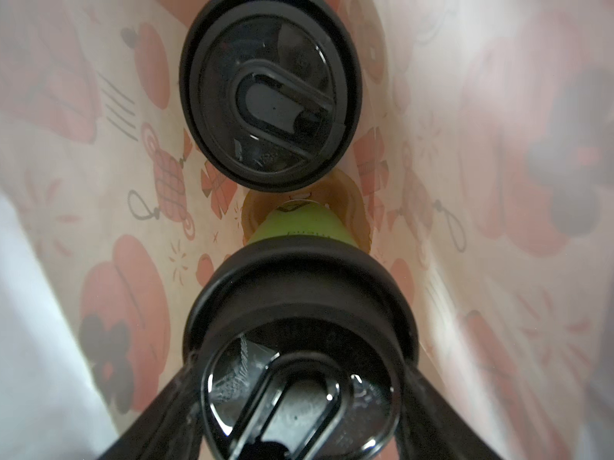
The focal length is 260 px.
The distance from the camera to point (282, 45) is 96 millimeters.
The distance from the camera to point (311, 347) is 79 millimeters.
The distance from the camera to point (449, 422) is 66 millimeters.
The distance from the camera to point (446, 439) is 63 millimeters.
The distance from the camera to point (215, 163) is 117 millimeters.
